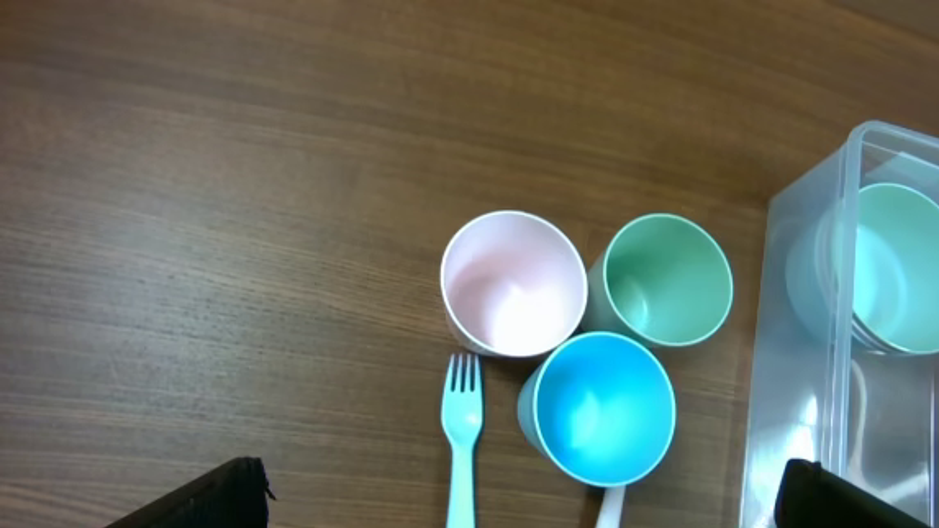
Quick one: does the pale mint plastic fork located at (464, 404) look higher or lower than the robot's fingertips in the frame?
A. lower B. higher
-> B
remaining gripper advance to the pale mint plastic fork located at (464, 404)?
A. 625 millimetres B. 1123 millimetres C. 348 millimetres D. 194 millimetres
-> D
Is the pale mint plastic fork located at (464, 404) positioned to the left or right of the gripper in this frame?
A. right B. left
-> B
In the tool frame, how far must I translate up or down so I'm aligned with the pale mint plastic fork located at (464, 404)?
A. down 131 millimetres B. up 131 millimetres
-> A
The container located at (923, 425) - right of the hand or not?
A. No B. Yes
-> B
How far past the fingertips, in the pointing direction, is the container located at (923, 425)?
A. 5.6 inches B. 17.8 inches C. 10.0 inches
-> C
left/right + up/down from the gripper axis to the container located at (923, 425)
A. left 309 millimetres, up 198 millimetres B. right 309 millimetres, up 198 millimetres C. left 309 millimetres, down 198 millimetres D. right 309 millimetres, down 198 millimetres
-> D
